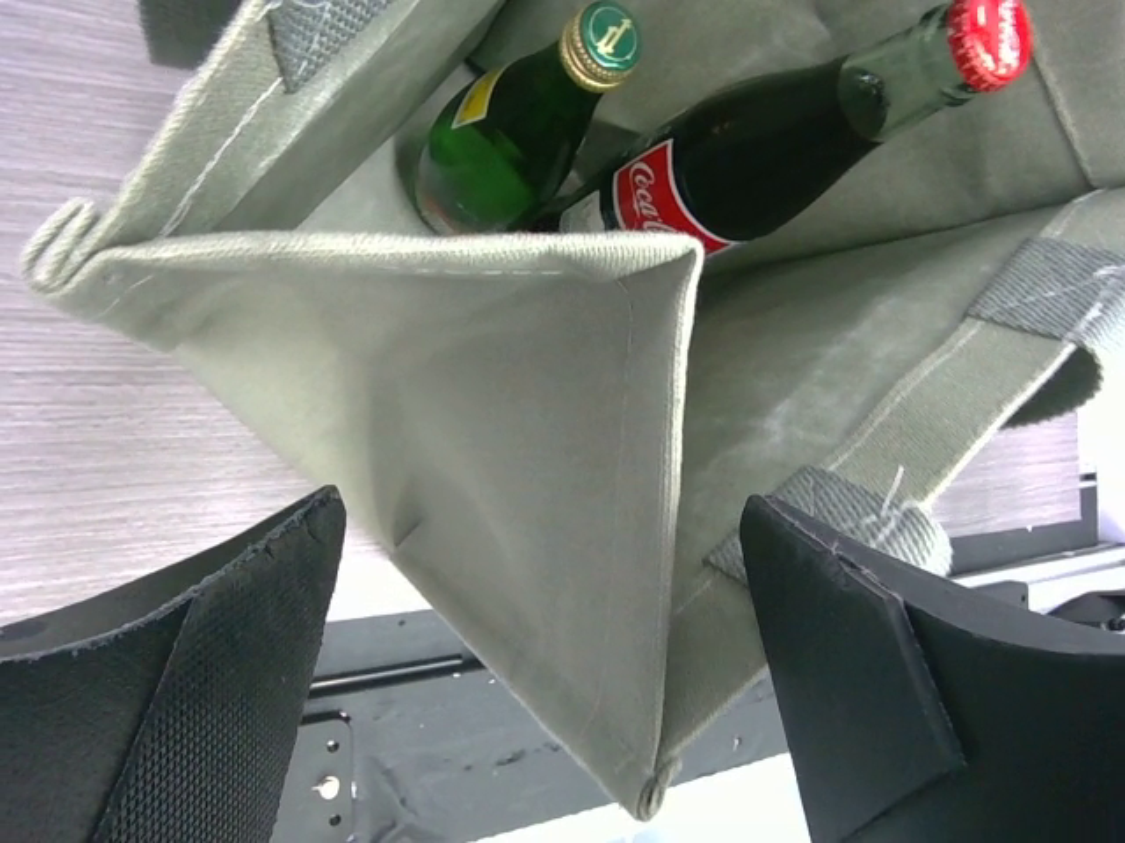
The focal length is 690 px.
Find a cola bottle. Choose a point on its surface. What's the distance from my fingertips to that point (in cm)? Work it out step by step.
Where the fingertips would meet: at (548, 510), depth ≈ 14.9 cm
Cola bottle: at (721, 176), depth ≈ 25.5 cm
Ahead = object depth − fingertip depth = 25.5 − 14.9 = 10.6 cm
Right of the fingertips ≈ 6.2 cm
Down from the fingertips ≈ -11.1 cm
Distance = √(ahead² + right² + down²) = √(10.6² + 6.2² + (-11.1)²) = 16.6 cm
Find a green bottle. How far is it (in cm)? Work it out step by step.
Position in the image: (505, 139)
Opposite edges: (489, 72), (570, 167)
Apparent span = √((570 − 489)² + (167 − 72)²) = 125 px
Physical span ≈ 5.2 cm
Distance = focal length × physical span ÷ apparent span = 690 × 5.2 ÷ 125 = 28.7 cm
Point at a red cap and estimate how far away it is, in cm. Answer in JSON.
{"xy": [990, 30], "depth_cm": 17.9}
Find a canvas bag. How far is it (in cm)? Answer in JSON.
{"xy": [549, 417], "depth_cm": 17.7}
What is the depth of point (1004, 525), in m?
0.646
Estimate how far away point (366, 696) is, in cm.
38.7
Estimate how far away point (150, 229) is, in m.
0.100
